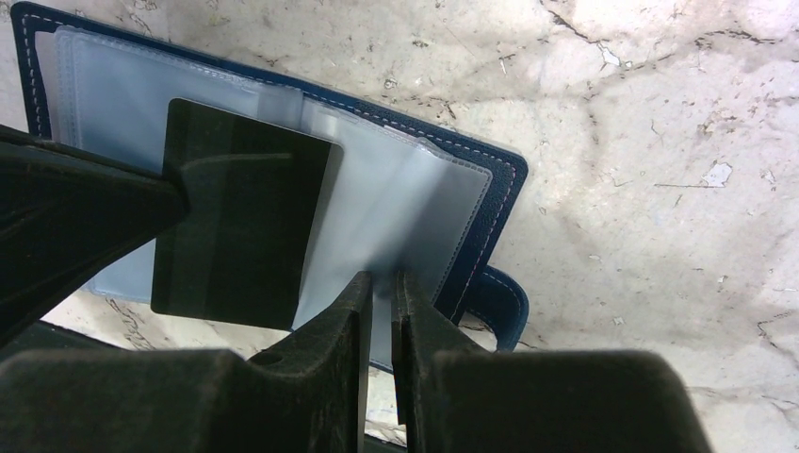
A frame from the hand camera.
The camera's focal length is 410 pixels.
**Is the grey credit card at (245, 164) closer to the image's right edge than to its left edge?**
no

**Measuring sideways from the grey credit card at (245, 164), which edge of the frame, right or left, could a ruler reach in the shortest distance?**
left

